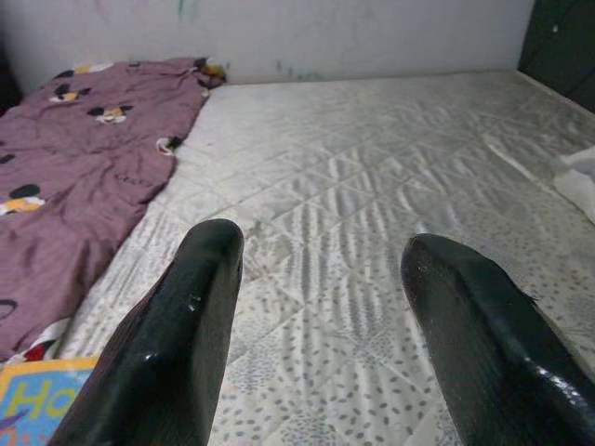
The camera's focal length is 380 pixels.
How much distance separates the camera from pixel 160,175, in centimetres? 85.1
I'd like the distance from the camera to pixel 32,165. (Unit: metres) 0.903
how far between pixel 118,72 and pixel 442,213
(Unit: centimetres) 119.6
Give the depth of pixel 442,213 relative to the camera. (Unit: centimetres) 70.3
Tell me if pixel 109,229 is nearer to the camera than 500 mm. no
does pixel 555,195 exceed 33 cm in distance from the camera yes
